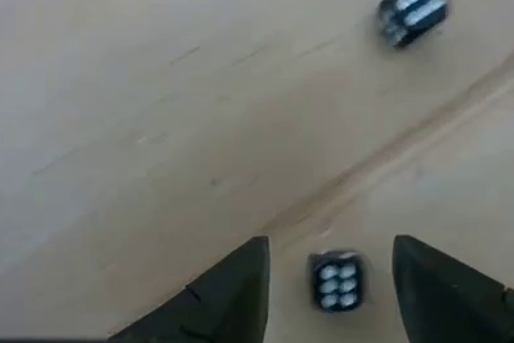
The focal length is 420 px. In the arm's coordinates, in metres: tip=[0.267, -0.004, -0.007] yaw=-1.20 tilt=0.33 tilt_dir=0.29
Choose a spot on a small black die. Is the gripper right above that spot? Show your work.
Small black die: at (334, 283)
Where the gripper would land: (333, 248)
Offset right in the picture ≈ 0.000 m
Offset up in the picture ≈ -0.009 m
Picture right, in the arm's axes = (cos(yaw), sin(yaw)) = (cos(-1.20), sin(-1.20)) = (0.362, -0.932)
Picture up, in the arm's axes = (-sin(yaw), cos(yaw)) = (0.932, 0.362)
Move = offset right × picture right + offset up × picture up = 0.000 × (0.362, -0.932) + (-0.009) × (0.932, 0.362) = (-0.008, -0.003) m
Goal = tip + move = (0.267, -0.004) + (-0.008, -0.003) = (0.259, -0.007) m
Length of the move = √((-0.008)² + (-0.003)²) = 0.009 m
Lined up (within 0.02 m)? 0.009 < 0.02, so yes
